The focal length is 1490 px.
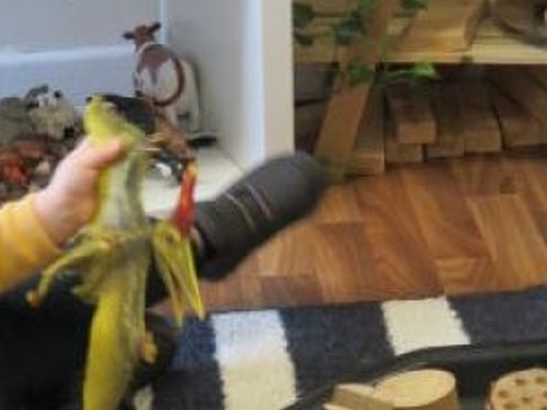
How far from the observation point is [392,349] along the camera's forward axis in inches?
49.1

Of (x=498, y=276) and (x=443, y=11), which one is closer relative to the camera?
(x=498, y=276)

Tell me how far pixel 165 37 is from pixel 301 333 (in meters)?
0.58

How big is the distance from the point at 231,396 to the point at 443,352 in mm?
188

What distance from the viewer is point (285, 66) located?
1408 millimetres

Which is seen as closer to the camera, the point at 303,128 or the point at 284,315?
the point at 284,315

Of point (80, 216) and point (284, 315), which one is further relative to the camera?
point (284, 315)

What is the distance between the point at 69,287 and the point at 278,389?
0.67 feet

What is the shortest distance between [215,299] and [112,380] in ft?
1.49

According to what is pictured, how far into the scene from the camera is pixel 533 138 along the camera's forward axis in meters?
1.67

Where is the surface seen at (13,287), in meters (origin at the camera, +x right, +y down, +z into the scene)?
(-0.19, 0.06, 1.08)

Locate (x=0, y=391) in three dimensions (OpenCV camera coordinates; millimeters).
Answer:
(-201, 138, 1088)

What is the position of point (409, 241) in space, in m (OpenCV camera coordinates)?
(0.13, 0.04, 1.46)

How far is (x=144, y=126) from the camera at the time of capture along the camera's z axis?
1534 millimetres

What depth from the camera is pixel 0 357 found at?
110cm

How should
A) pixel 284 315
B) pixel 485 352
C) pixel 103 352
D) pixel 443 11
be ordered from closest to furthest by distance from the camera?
pixel 103 352 → pixel 485 352 → pixel 284 315 → pixel 443 11

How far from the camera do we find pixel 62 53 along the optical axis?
1742 millimetres

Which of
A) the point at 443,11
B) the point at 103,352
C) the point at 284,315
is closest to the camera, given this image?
the point at 103,352

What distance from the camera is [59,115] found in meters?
1.56

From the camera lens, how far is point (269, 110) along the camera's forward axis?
4.66 feet

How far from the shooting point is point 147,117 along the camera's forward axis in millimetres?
1556

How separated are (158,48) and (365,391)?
67cm

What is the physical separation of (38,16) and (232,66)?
33 cm
